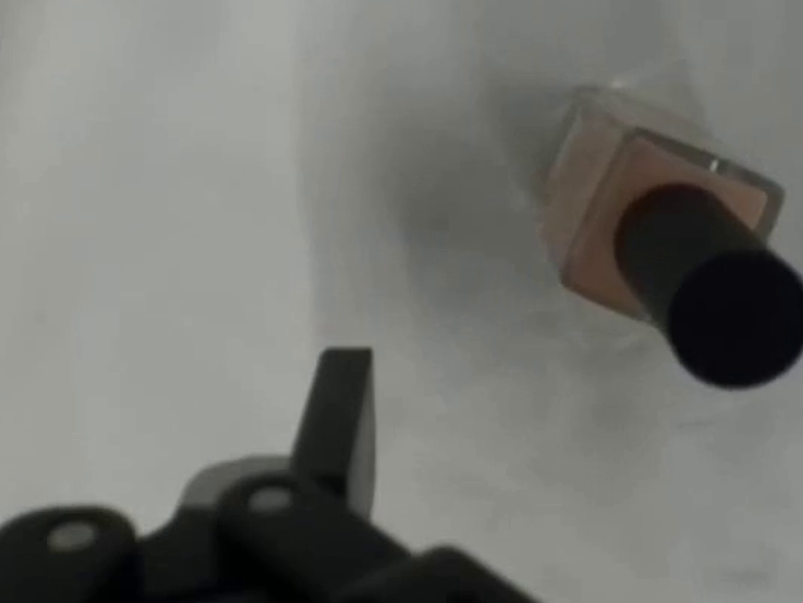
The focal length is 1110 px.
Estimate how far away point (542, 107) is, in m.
0.202
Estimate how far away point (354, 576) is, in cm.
10.0
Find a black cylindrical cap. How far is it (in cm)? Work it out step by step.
Pixel: (720, 292)
Edge pixels: (663, 332), (758, 237)
Size in the image = √((758 − 663)² + (332 − 237)²) = 134 px
Actual size ≈ 1.6 cm
Distance = focal length × actual size / size in the image = 1110 × 1.6 / 134 = 13.3 cm
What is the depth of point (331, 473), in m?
0.124
